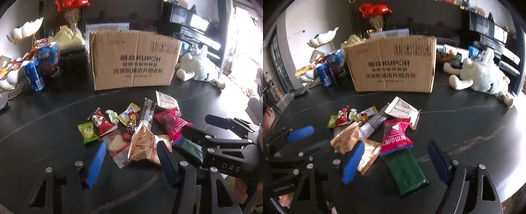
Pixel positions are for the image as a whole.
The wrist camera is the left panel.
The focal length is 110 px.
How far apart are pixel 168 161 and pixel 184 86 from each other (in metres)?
0.341

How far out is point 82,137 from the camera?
182 millimetres

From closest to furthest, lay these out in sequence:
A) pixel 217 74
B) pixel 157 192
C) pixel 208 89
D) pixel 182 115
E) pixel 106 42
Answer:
pixel 157 192, pixel 106 42, pixel 182 115, pixel 208 89, pixel 217 74

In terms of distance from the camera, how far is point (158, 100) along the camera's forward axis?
22.9 cm

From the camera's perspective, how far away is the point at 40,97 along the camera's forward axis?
9.84 inches

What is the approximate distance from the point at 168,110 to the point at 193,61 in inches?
12.43

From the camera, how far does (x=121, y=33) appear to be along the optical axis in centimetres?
18.2

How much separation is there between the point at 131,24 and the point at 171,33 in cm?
61.3

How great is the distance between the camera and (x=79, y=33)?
364 millimetres

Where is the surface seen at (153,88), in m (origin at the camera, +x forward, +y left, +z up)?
(0.313, -0.065, 0.054)

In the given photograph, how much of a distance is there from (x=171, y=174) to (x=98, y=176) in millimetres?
125

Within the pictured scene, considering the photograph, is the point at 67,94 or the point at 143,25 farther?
the point at 143,25

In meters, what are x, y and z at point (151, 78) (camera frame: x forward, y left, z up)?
(0.289, -0.054, 0.079)

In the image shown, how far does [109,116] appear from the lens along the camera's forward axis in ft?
0.699

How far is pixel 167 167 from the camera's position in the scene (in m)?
0.077

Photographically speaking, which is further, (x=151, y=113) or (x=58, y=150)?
(x=151, y=113)

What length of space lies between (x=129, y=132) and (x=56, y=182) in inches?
5.89

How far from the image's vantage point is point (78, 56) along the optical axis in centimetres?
33.1

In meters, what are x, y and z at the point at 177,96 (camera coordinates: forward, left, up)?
(0.303, -0.139, 0.032)

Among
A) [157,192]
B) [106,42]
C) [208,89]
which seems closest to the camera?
[157,192]

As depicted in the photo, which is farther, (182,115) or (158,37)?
(182,115)

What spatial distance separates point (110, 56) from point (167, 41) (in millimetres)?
140

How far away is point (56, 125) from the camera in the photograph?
19.3 cm
